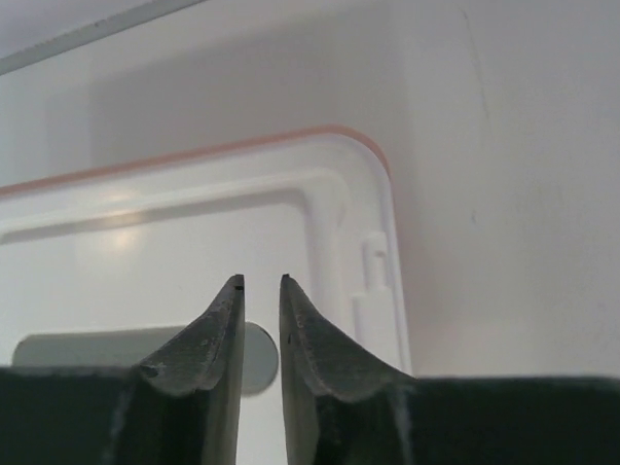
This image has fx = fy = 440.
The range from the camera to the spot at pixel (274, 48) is 41 centimetres.
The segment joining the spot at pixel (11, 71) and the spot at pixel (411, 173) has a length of 46 centimetres.
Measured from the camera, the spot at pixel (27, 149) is 46 centimetres away.
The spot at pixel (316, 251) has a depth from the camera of 21 centimetres.
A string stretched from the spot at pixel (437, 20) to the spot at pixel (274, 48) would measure 14 centimetres.
